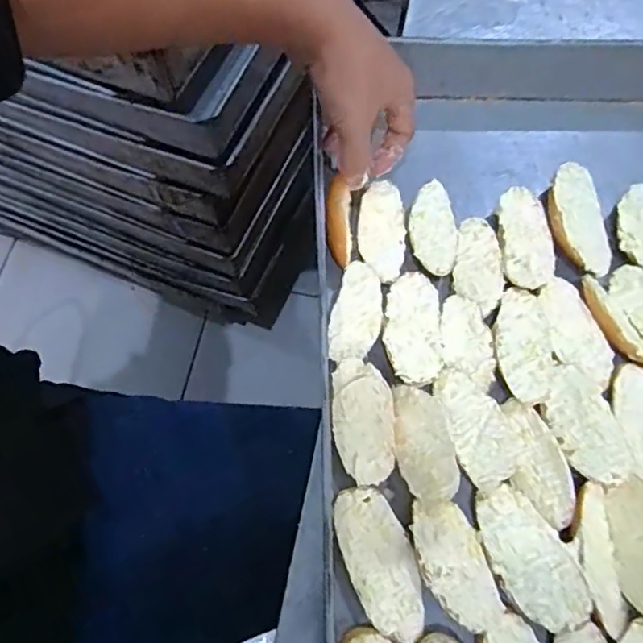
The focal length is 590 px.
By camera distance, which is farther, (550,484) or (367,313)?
(367,313)

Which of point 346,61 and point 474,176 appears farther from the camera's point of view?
point 474,176

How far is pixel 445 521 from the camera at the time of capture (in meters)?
0.374

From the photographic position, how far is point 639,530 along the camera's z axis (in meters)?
0.368

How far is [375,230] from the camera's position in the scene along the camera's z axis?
0.447m

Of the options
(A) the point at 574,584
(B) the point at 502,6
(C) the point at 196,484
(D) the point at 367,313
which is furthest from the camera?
(B) the point at 502,6

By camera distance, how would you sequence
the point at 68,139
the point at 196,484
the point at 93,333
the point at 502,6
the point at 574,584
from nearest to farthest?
the point at 574,584 < the point at 196,484 < the point at 502,6 < the point at 68,139 < the point at 93,333

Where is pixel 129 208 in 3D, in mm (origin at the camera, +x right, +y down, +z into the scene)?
(-236, -139, 722)

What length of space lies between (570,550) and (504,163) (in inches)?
12.07

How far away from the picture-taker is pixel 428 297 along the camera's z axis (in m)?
0.431

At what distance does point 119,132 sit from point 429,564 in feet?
1.546

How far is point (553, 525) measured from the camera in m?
0.373

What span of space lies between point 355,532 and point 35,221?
30.25 inches

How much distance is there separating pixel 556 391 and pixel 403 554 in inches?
6.02

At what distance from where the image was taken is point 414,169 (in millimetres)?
492

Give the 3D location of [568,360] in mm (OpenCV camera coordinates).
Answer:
(175, 28, 417)

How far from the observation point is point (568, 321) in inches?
16.86

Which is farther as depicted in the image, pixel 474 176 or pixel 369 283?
pixel 474 176

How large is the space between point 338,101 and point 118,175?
1.191 ft

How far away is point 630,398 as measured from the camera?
16.17 inches

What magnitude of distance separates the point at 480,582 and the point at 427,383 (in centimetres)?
12.8

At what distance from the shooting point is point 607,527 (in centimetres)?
38.1

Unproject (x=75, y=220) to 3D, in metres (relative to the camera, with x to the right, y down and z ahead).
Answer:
(-0.354, -0.145, 0.845)
